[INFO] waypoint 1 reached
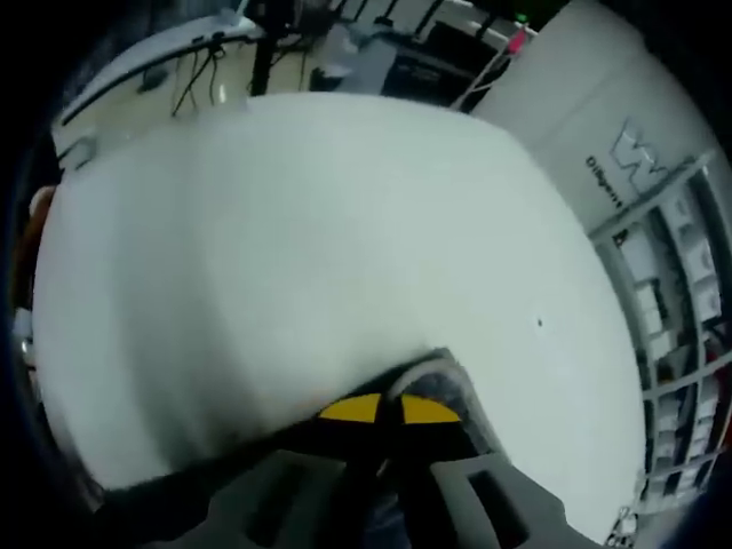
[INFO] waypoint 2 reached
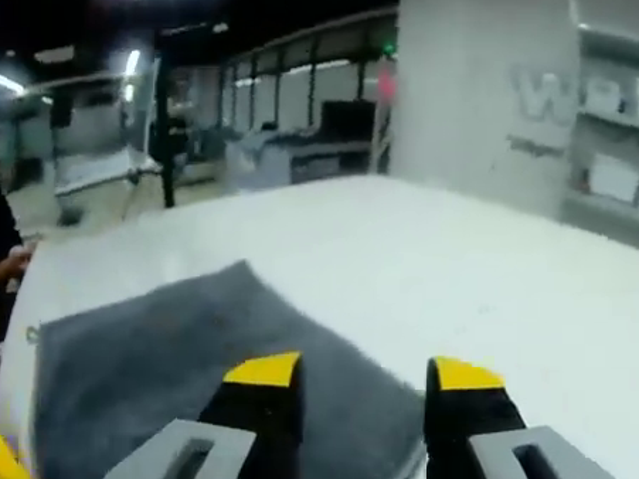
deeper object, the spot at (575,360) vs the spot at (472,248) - the spot at (472,248)
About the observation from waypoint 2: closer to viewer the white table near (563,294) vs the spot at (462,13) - the white table near (563,294)
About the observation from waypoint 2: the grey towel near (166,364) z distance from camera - 9.9 inches
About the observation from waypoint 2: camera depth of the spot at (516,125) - 75.6 inches
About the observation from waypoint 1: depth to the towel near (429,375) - 5.7 inches
